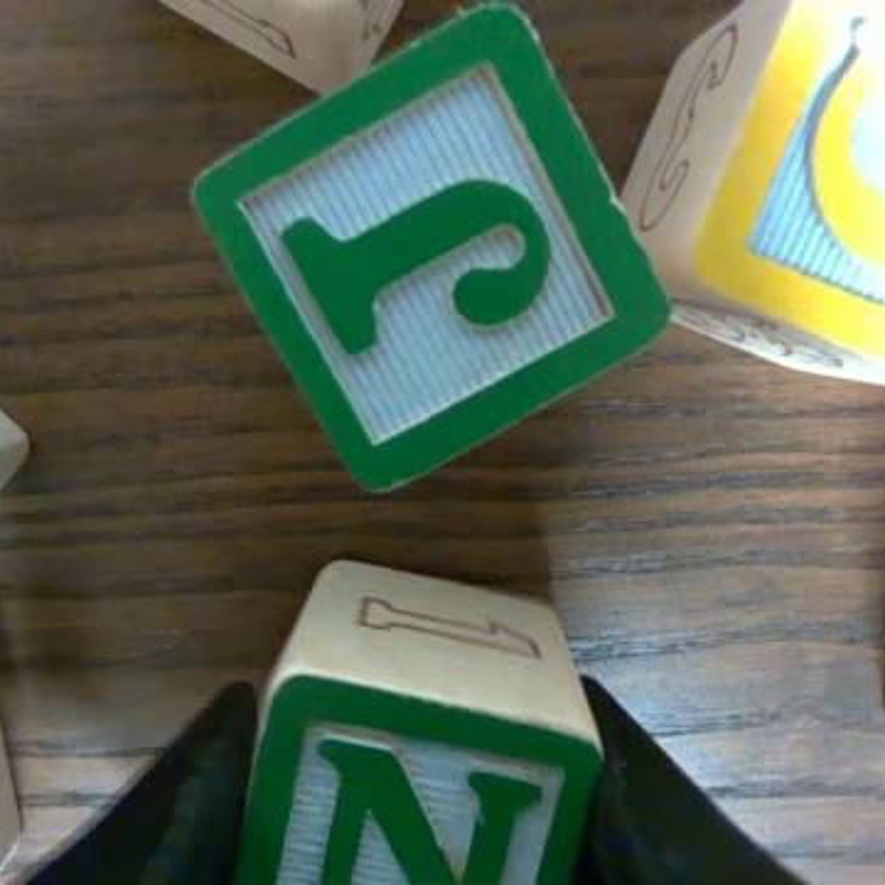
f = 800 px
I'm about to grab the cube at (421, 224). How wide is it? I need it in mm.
30 millimetres
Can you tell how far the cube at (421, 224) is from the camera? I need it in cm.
6 centimetres
